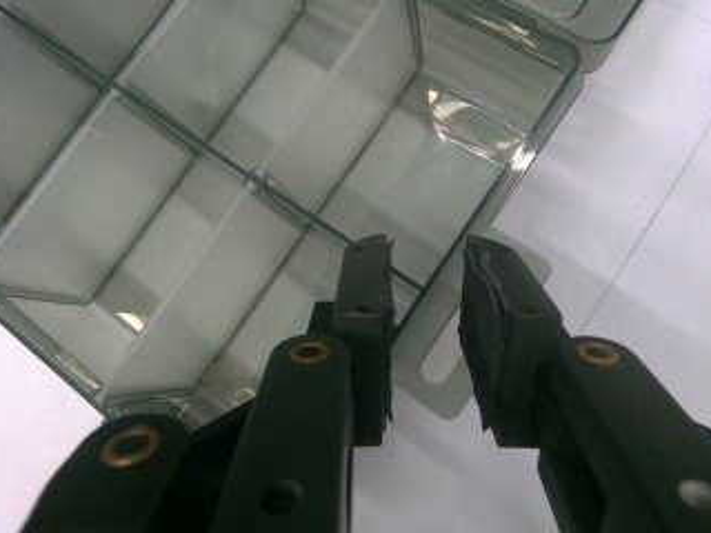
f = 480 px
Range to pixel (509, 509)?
12.8 cm
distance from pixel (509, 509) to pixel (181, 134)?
14.7 cm
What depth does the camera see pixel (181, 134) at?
15.5 cm
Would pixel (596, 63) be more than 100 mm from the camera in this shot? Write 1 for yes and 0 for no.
1
